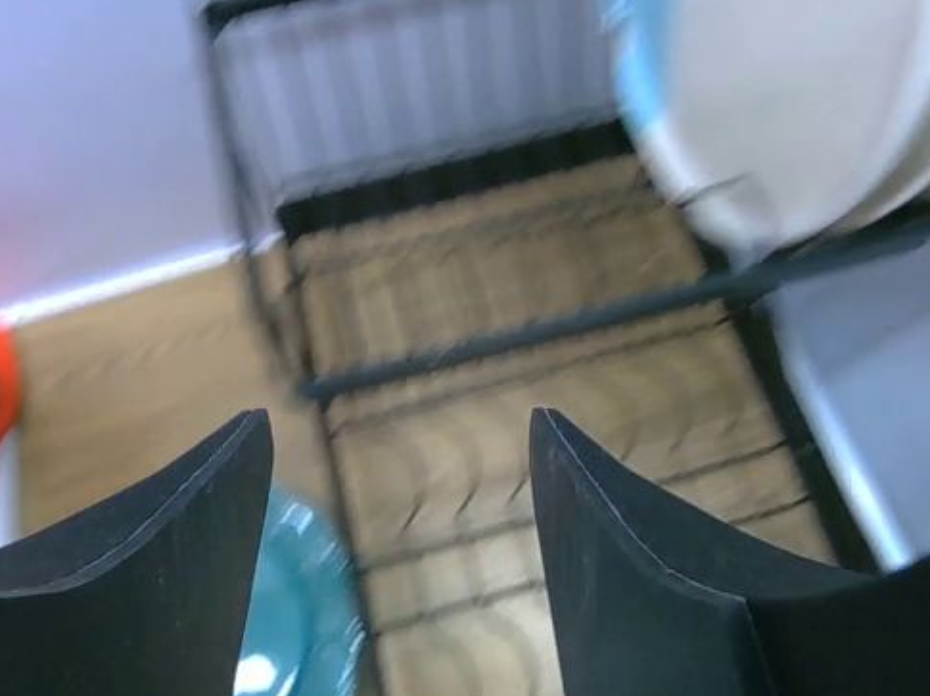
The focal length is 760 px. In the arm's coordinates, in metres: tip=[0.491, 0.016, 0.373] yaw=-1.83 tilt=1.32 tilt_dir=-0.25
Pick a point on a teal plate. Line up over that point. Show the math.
Teal plate: at (296, 683)
Spot straight below the gripper: (457, 603)
Gap right in the image ≈ -0.098 m
Gap up in the image ≈ -0.044 m
Image right, in the arm's axes = (cos(yaw), sin(yaw)) = (cos(-1.83), sin(-1.83)) = (-0.256, -0.967)
Image up, in the arm's axes = (-sin(yaw), cos(yaw)) = (0.967, -0.256)
Move = gap right * image right + gap up * image up = -0.098 * (-0.256, -0.967) + (-0.044) * (0.967, -0.256) = (-0.017, 0.106) m
Target = tip + move = (0.491, 0.016) + (-0.017, 0.106) = (0.474, 0.122) m
Distance to move = sqrt((-0.017)^2 + 0.106^2) = 0.107 m
Lined up to begin with (within 0.02 m)? 0.107 >= 0.02, so no
